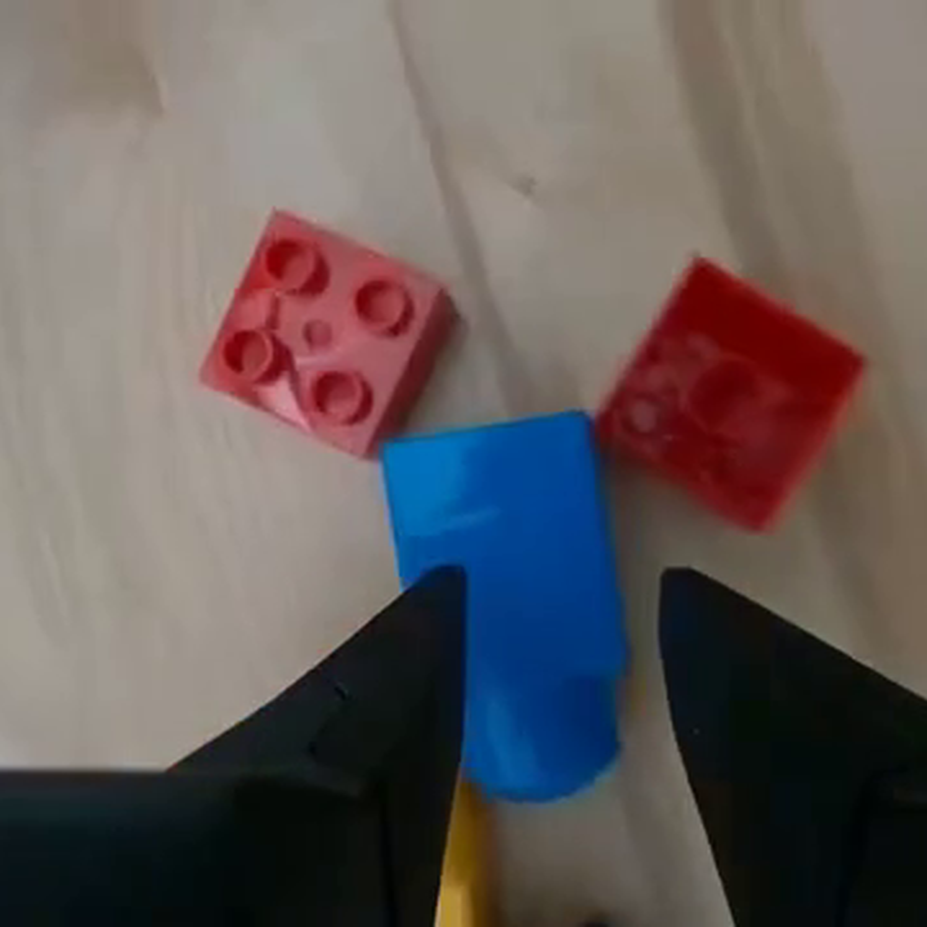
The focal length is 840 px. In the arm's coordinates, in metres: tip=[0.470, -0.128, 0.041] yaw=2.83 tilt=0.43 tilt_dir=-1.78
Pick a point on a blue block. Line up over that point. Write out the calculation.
Blue block: at (503, 598)
Spot straight below the gripper: (562, 607)
Gap right in the image ≈ -0.009 m
Gap up in the image ≈ 0.001 m
Image right, in the arm's axes = (cos(yaw), sin(yaw)) = (cos(2.83), sin(2.83)) = (-0.952, 0.307)
Image up, in the arm's axes = (-sin(yaw), cos(yaw)) = (-0.307, -0.952)
Move = gap right × image right + gap up × image up = -0.009 × (-0.952, 0.307) + 0.001 × (-0.307, -0.952) = (0.008, -0.004) m
Target = tip + move = (0.470, -0.128) + (0.008, -0.004) = (0.478, -0.132) m
Length of the move = √(0.008² + (-0.004)²) = 0.009 m
Lined up before the move (within 0.02 m)? 0.009 < 0.02, so yes
